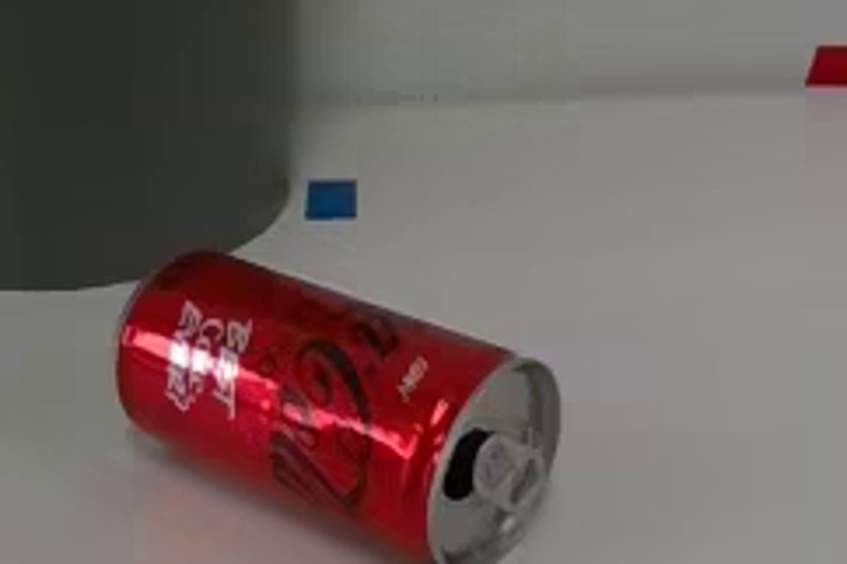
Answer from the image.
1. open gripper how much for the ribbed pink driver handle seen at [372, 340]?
Not found.
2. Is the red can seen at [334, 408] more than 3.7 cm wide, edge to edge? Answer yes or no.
Yes.
